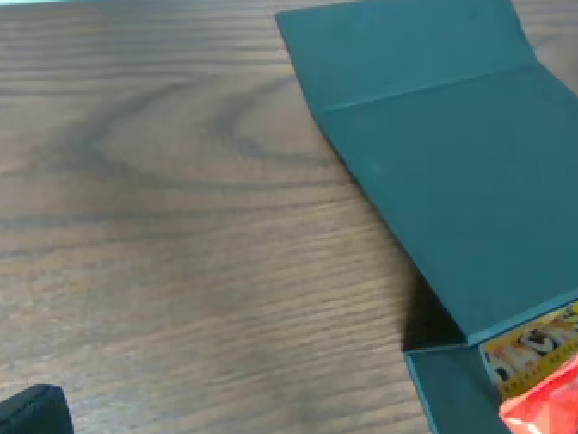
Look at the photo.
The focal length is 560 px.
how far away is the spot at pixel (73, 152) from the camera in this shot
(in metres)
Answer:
0.333 m
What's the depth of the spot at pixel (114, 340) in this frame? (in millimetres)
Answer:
311 mm
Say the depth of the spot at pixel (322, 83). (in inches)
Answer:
15.0 in
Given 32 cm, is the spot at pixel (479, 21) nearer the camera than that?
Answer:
No
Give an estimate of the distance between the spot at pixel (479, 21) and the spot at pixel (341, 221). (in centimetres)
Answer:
20.5 cm
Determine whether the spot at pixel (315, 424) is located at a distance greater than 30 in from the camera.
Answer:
No
